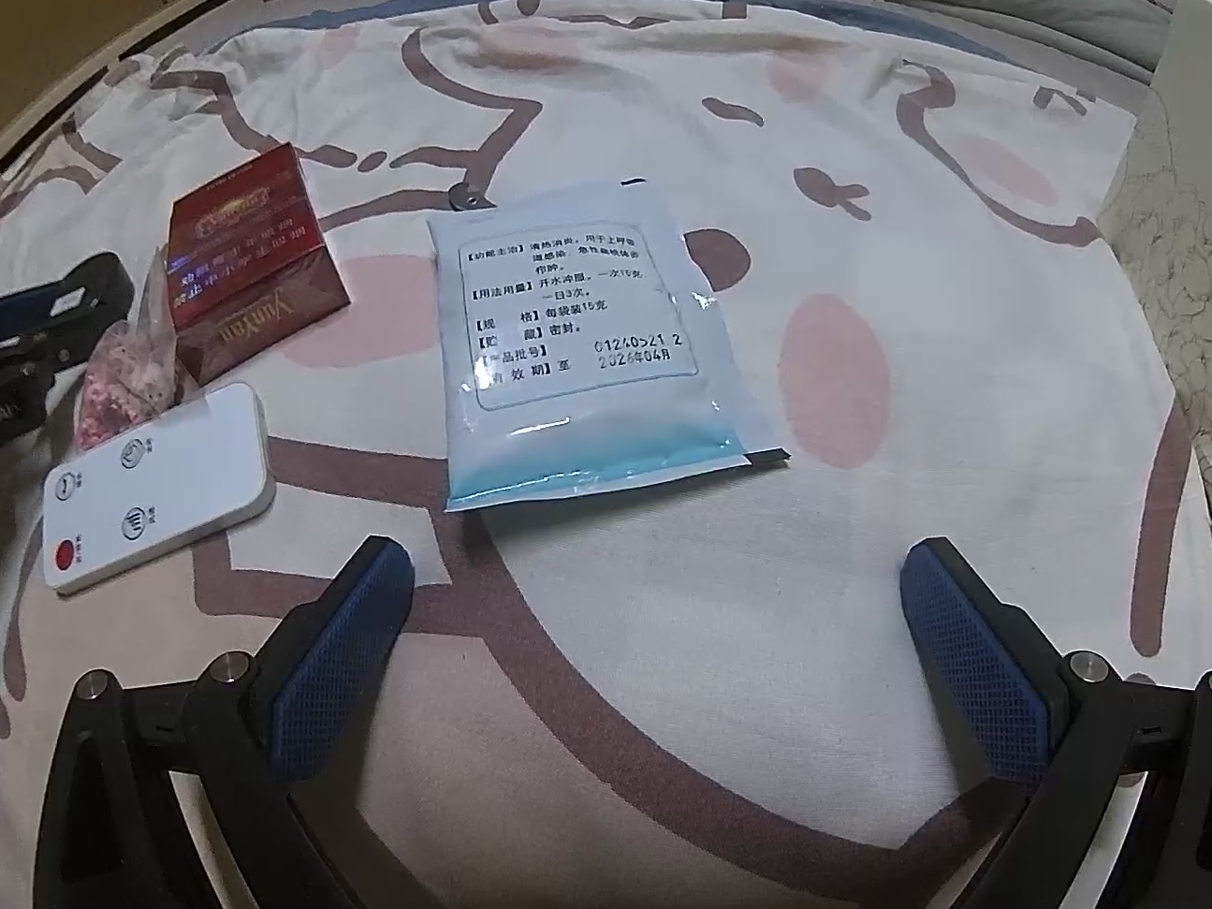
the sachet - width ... 7 centimeters.
